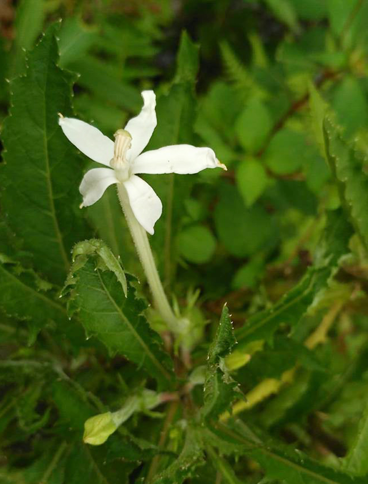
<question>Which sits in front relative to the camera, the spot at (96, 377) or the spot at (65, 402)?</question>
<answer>the spot at (65, 402)</answer>
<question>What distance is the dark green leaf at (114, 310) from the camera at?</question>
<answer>0.422 metres</answer>
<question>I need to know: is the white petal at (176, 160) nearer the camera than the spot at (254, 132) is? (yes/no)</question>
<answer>yes</answer>
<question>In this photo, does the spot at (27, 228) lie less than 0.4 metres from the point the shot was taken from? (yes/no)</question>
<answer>no</answer>
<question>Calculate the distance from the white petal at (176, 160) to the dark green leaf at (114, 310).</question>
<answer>0.091 metres</answer>
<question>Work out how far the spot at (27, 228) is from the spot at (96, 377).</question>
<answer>0.121 metres</answer>
